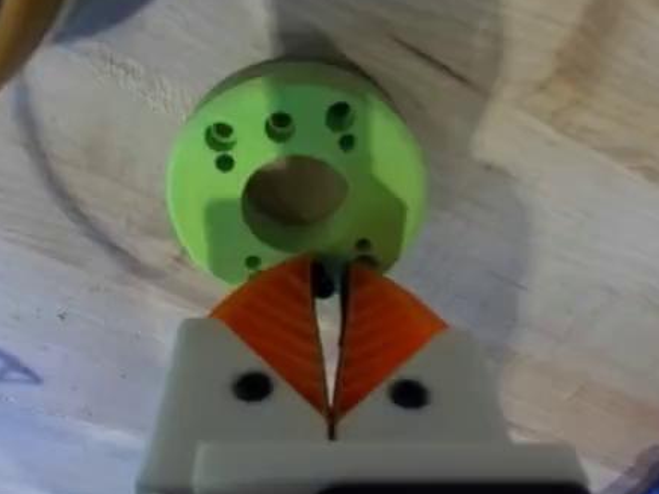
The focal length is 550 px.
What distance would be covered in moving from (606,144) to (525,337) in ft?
0.305

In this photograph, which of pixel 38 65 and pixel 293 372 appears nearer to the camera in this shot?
pixel 293 372

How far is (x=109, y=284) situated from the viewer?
0.747 feet

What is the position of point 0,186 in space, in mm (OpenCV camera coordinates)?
(-122, -22, 202)

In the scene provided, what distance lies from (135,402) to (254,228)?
0.127 metres

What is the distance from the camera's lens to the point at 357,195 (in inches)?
7.34

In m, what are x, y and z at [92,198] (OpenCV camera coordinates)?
(-0.089, -0.018, 0.205)

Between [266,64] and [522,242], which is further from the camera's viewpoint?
[522,242]

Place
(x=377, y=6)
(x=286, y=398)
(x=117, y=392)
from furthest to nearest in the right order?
(x=117, y=392) > (x=377, y=6) > (x=286, y=398)

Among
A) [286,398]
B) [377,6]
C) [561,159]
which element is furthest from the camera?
[561,159]

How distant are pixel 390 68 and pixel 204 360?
0.361 feet

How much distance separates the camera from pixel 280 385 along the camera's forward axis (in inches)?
5.79

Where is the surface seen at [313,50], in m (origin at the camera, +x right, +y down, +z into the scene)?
(-0.005, -0.064, 0.179)

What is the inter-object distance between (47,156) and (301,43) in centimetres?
9.9

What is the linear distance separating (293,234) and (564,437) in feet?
0.619

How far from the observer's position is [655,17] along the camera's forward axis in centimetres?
17.8

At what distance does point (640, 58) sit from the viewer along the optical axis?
7.25 inches

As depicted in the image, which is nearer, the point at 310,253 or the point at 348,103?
the point at 348,103

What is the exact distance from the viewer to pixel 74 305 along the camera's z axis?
23.3cm

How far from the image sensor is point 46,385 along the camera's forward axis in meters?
0.259

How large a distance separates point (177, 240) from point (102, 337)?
0.065 metres

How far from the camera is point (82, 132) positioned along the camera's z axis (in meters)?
0.191

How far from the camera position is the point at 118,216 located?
21.0cm
